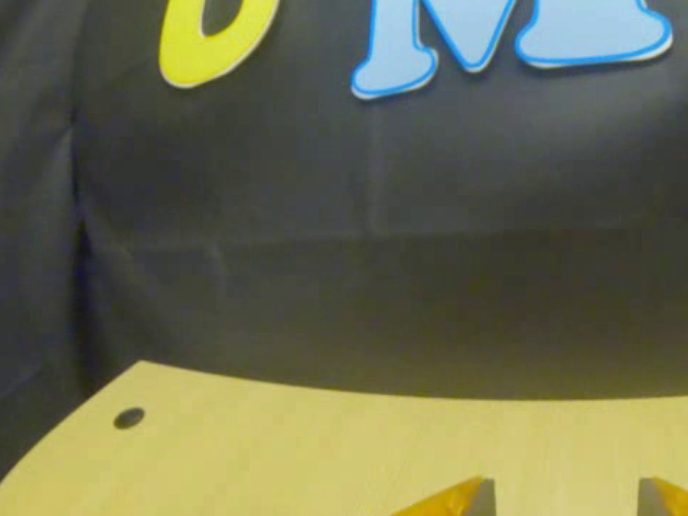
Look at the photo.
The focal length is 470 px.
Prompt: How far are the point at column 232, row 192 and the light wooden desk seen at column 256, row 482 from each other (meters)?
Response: 0.407

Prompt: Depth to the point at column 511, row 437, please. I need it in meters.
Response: 0.373

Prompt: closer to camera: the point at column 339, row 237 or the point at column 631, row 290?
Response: point at column 631, row 290

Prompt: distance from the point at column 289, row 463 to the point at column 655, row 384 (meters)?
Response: 0.392

